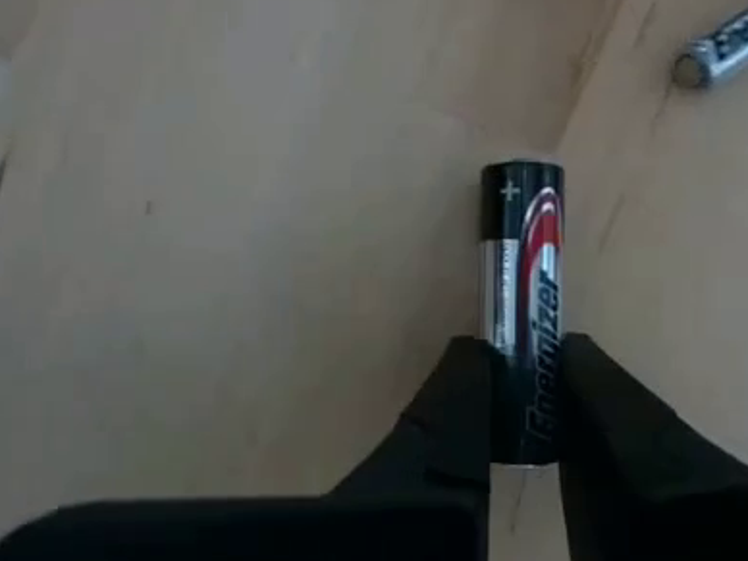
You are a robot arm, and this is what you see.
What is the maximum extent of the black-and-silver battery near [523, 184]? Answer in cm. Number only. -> 4.5
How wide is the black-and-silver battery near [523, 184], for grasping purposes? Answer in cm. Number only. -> 1.2
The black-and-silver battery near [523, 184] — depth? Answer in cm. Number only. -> 9.6
